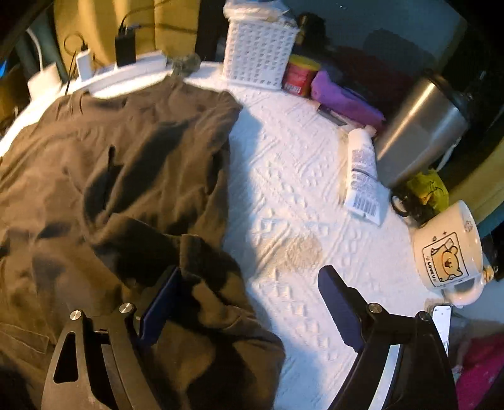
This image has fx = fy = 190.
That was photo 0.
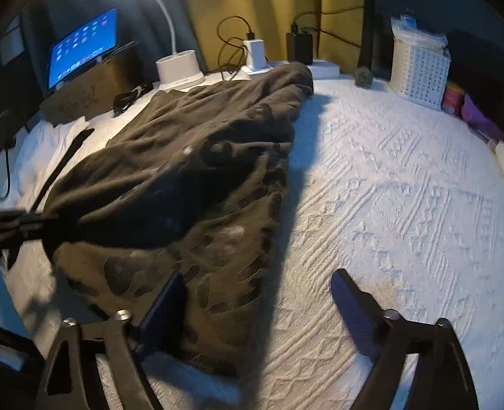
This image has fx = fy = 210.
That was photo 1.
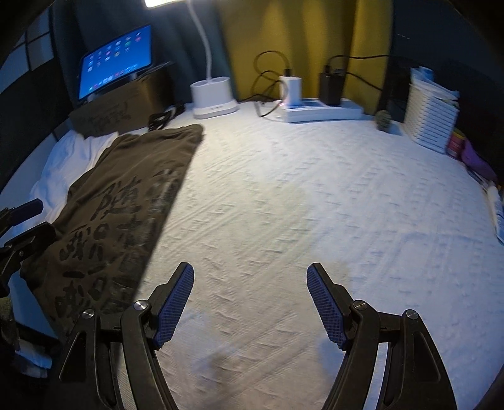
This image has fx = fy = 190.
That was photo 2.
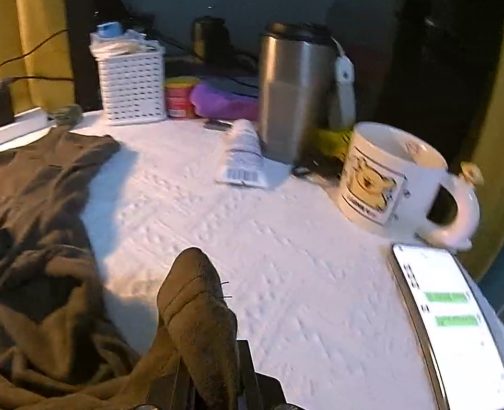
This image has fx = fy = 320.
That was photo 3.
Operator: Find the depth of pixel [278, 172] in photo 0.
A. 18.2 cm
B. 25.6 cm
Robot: A
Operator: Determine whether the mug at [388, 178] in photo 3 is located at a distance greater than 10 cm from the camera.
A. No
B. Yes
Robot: B
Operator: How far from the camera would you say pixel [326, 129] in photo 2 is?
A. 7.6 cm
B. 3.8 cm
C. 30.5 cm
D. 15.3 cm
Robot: C
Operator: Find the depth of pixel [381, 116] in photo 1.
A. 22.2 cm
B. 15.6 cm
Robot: A
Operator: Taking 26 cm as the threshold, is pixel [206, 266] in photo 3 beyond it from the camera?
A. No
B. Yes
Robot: A
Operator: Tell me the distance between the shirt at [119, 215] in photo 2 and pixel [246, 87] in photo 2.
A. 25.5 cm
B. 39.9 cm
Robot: B
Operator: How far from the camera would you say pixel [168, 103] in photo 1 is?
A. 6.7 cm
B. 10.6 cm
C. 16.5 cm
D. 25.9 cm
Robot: D
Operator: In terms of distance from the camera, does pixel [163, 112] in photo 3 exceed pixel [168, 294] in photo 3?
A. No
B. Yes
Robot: B
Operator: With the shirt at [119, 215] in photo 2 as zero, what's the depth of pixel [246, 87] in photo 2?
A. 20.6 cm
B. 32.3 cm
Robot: A
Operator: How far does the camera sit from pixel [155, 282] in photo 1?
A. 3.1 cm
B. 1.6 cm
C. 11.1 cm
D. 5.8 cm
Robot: C
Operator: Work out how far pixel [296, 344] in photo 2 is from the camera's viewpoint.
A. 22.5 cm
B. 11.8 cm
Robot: B
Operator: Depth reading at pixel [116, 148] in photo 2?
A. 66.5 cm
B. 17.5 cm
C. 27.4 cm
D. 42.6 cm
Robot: C
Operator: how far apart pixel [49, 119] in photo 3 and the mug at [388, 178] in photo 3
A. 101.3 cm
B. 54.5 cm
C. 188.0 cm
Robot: B
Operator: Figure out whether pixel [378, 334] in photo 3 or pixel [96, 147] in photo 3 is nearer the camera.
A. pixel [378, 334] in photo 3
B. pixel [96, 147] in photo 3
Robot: A
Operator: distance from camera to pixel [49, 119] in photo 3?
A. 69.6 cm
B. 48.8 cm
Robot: B
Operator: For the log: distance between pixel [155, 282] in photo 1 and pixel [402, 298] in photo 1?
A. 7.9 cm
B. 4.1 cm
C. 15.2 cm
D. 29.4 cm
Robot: C
